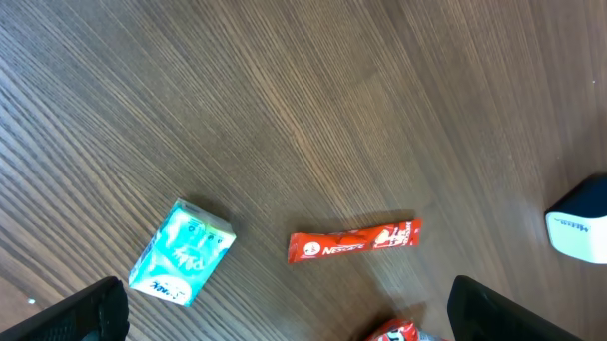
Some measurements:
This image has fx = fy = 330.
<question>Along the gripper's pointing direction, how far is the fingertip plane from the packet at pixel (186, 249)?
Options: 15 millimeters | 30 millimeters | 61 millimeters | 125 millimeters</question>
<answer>125 millimeters</answer>
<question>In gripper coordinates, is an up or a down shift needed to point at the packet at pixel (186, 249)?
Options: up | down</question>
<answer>down</answer>
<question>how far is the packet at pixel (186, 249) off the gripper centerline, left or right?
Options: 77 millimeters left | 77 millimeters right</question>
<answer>77 millimeters left</answer>
